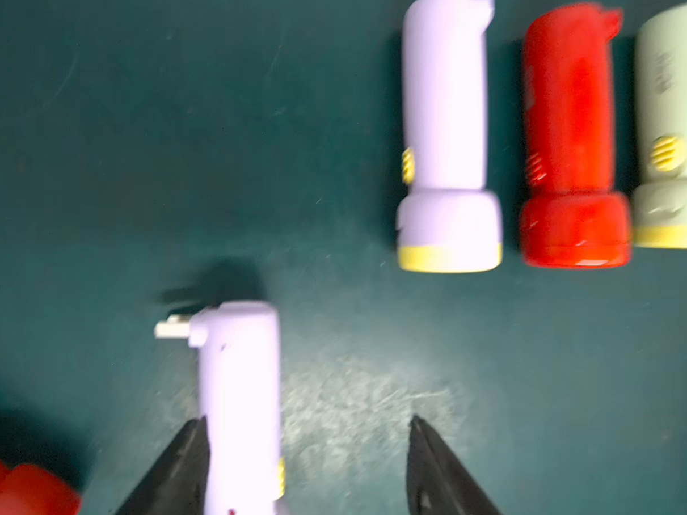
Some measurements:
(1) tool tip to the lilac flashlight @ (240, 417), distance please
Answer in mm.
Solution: Approximately 73 mm
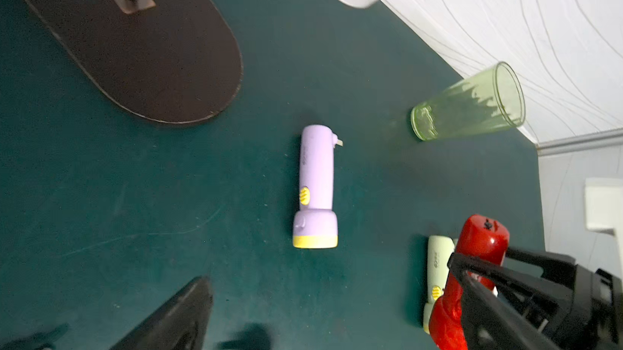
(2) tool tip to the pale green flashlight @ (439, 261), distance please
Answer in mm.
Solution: Approximately 319 mm
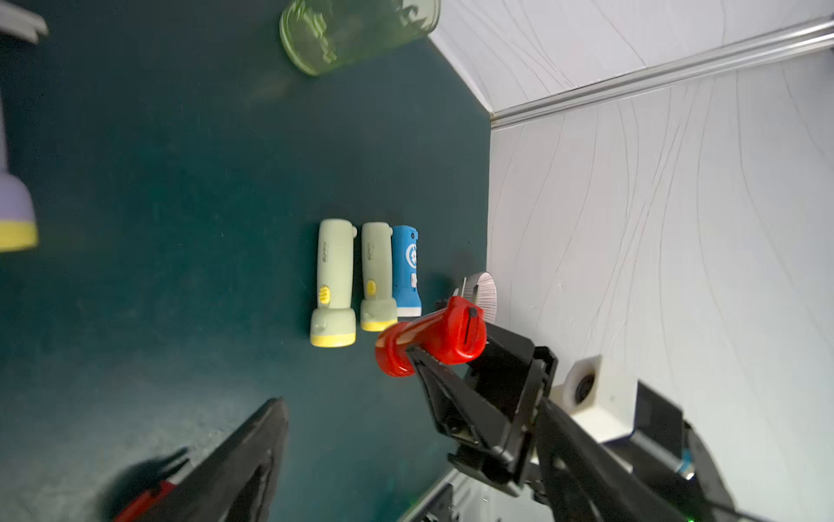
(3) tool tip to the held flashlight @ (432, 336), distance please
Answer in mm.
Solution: Approximately 105 mm
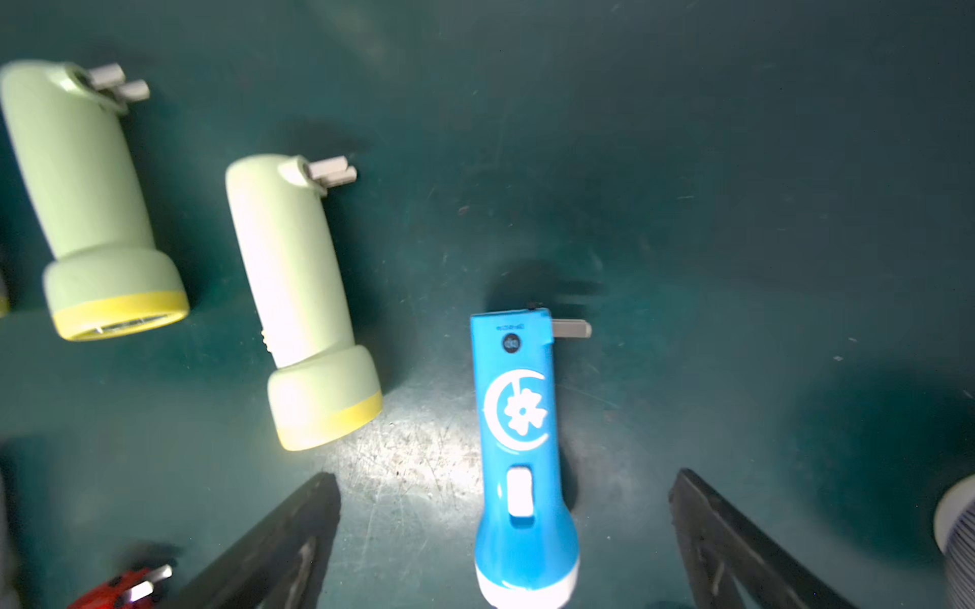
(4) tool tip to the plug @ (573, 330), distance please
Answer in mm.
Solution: Approximately 88 mm
